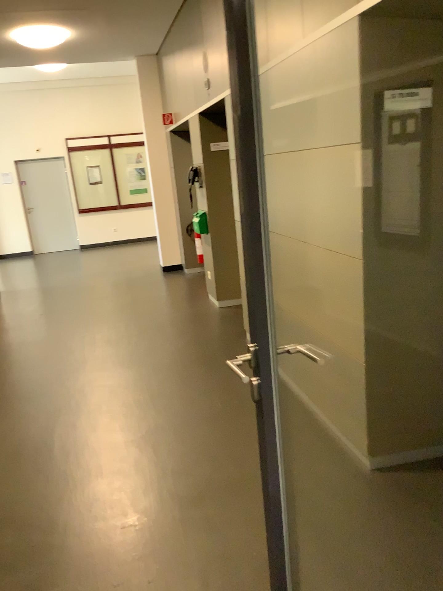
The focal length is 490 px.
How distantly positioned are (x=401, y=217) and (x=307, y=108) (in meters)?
0.75

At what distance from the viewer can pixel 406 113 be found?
211 cm

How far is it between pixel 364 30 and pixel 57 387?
3162 millimetres

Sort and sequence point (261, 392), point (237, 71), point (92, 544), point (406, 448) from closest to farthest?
point (237, 71)
point (261, 392)
point (92, 544)
point (406, 448)

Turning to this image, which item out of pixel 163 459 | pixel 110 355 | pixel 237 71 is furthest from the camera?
pixel 110 355

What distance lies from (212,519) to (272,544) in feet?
2.70

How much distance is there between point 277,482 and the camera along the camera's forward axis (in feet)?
4.73

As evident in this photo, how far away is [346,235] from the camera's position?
8.02 ft

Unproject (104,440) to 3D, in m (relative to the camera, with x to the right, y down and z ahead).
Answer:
(-0.71, 0.92, 2.98)

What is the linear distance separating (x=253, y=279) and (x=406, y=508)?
156cm

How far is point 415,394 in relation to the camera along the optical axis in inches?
95.9

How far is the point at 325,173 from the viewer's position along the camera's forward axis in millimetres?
2428

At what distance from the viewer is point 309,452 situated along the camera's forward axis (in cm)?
268

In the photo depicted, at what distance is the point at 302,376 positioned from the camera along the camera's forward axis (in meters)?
3.20

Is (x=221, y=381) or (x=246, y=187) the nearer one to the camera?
(x=246, y=187)

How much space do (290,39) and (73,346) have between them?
3.34m

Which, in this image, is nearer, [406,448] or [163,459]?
[406,448]

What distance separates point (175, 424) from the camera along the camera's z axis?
3096mm

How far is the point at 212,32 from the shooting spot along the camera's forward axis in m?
4.17

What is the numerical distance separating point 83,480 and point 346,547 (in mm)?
1384

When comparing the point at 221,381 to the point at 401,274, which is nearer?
the point at 401,274

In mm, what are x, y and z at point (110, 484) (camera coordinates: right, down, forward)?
(-571, 1018, 2549)

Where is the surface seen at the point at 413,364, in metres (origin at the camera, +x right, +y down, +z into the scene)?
(0.94, 0.37, 2.40)
